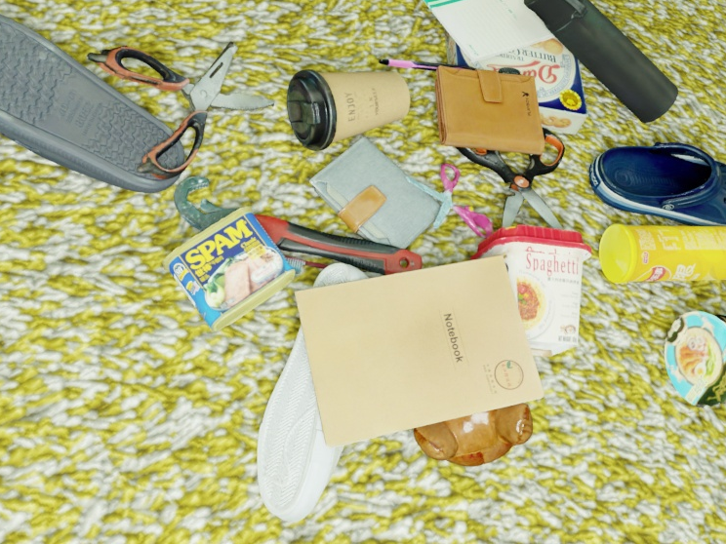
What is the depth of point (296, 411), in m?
0.81
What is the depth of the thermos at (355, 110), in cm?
103.8
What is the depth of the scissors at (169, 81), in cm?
96.8
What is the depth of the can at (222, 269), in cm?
88.6
